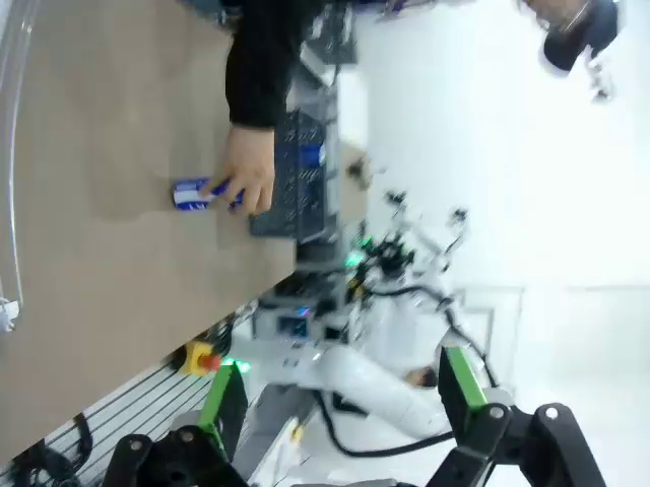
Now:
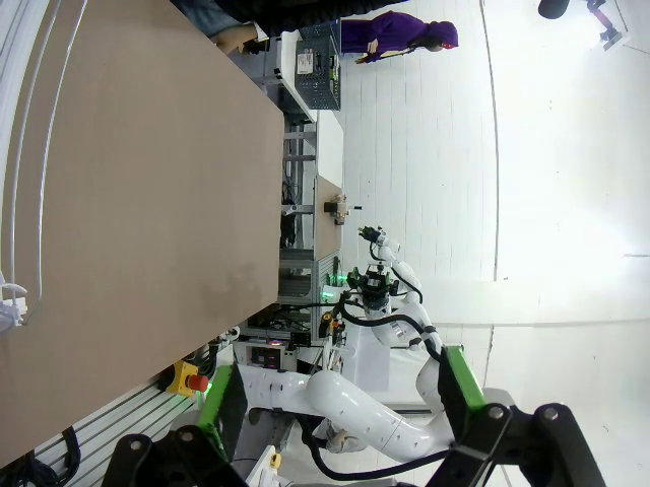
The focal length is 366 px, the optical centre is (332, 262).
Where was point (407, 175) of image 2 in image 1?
[433, 136]
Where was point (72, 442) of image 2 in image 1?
[84, 429]
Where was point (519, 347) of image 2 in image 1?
[549, 312]
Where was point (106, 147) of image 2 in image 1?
[87, 143]
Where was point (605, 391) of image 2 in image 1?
[634, 359]
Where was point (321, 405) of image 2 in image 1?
[335, 381]
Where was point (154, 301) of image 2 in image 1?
[153, 289]
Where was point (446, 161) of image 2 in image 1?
[472, 122]
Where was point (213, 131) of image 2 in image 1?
[209, 109]
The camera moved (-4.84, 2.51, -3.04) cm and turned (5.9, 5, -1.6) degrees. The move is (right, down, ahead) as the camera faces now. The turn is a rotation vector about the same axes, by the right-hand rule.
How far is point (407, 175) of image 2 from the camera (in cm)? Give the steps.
Match in image 1: (433, 136)
Lens distortion: too large to triangulate
Estimated depth ≈ 431.3 cm
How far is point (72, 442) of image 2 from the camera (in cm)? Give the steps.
Match in image 1: (84, 429)
Lens distortion: too large to triangulate
Estimated depth ≈ 44.4 cm
